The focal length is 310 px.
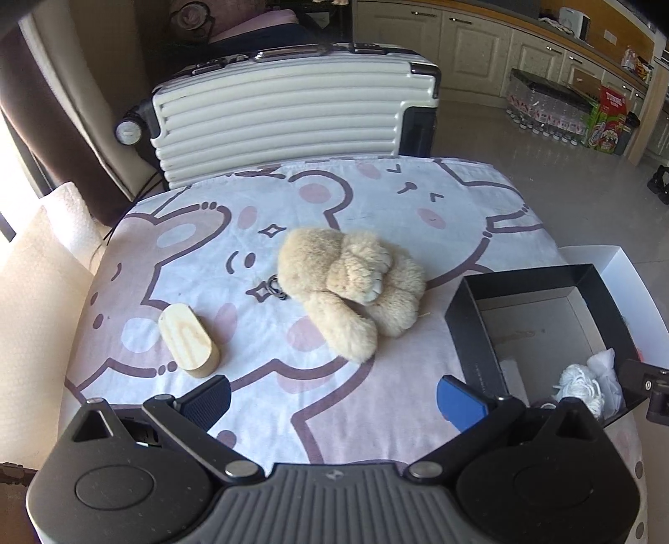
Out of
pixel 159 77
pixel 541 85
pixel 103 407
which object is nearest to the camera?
pixel 103 407

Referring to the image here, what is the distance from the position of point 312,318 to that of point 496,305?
20.5 cm

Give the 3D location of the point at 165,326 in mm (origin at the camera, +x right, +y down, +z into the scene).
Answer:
(-185, 22, 309)

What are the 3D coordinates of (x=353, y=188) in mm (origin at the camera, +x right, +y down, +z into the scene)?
(30, -178, 451)

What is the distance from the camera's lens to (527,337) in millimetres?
305

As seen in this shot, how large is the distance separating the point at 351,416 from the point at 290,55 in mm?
503

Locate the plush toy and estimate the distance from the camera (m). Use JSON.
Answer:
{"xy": [349, 289], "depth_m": 0.279}

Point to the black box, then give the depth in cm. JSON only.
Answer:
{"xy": [468, 331], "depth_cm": 27.0}

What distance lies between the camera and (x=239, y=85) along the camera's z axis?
0.359 meters

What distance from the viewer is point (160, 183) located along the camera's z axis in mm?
524

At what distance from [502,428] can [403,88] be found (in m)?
0.498

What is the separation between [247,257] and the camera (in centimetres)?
38.2

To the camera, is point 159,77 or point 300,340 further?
point 159,77

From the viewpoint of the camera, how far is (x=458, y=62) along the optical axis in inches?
37.82

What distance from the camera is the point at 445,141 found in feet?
2.940

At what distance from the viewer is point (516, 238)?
1.291 ft

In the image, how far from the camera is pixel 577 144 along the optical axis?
1.004m

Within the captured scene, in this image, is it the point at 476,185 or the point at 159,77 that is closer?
the point at 476,185

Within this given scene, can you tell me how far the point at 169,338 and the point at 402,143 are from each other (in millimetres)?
473
